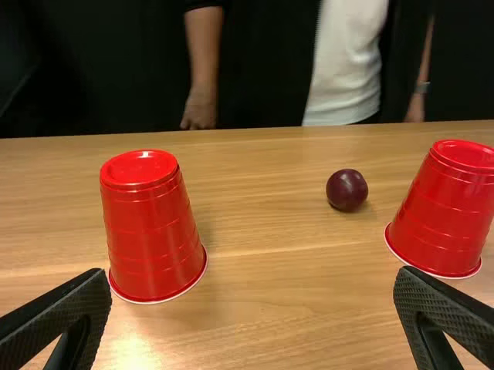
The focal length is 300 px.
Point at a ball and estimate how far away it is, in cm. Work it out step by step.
Position in the image: (347, 189)
Endpoints: (346, 169), (346, 211)
Size in the image = 211 - 169 = 42 px
Real size ≈ 5.3 cm
Distance = focal length · real size / size in the image = 300 · 5.3 / 42 = 37.9 cm
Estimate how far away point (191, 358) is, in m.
0.22
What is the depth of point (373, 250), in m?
0.33
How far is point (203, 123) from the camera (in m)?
0.65
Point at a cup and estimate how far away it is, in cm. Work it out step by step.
Position in the image: (157, 252)
Endpoints: (146, 149), (161, 301)
Size in the image = √((161 - 146)² + (301 - 149)²) = 153 px
Real size ≈ 13.5 cm
Distance = focal length · real size / size in the image = 300 · 13.5 / 153 = 26.5 cm
